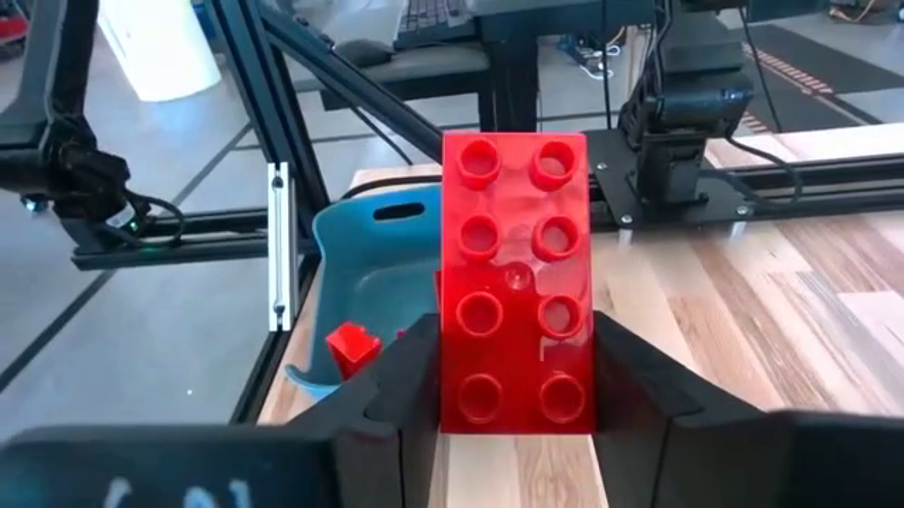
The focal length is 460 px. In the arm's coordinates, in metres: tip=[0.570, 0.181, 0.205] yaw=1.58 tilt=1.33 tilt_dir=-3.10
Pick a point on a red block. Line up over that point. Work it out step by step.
Red block: at (516, 282)
Going straight down, the gripper lands at: (503, 334)
Error right in the image ≈ 0.004 m
Error up in the image ≈ -0.003 m
Image right, in the arm's axes = (cos(yaw), sin(yaw)) = (cos(1.58), sin(1.58)) = (-0.009, 1.000)
Image up, in the arm's axes = (-sin(yaw), cos(yaw)) = (-1.000, -0.009)
Move = error right · image right + error up · image up = 0.004 · (-0.009, 1.000) + (-0.003) · (-1.000, -0.009) = (0.003, 0.004) m
New position = tip + move = (0.570, 0.181) + (0.003, 0.004) = (0.573, 0.185) m
Distance to move = √(0.003² + 0.004²) = 0.005 m
Lined up before moving (within 0.02 m)? 0.005 < 0.02, so yes
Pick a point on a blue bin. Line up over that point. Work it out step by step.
Blue bin: at (370, 268)
Going straight down, the gripper lands at: (503, 334)
Error right in the image ≈ -0.120 m
Error up in the image ≈ 0.271 m
Image right, in the arm's axes = (cos(yaw), sin(yaw)) = (cos(1.58), sin(1.58)) = (-0.009, 1.000)
Image up, in the arm's axes = (-sin(yaw), cos(yaw)) = (-1.000, -0.009)
Move = error right · image right + error up · image up = -0.120 · (-0.009, 1.000) + 0.271 · (-1.000, -0.009) = (-0.270, -0.122) m
New position = tip + move = (0.570, 0.181) + (-0.270, -0.122) = (0.300, 0.059) m
Distance to move = √((-0.270)² + (-0.122)²) = 0.296 m
Lined up before moving (within 0.02 m)? 0.296 ≥ 0.02, so no
